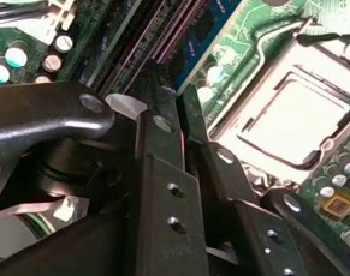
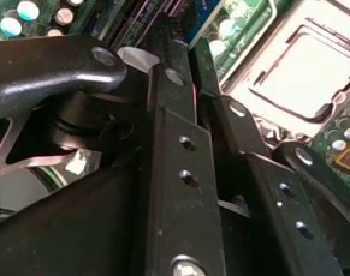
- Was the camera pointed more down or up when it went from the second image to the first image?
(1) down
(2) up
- 2
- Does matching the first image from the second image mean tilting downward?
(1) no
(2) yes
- 1
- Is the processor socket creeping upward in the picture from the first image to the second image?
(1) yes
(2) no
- 1
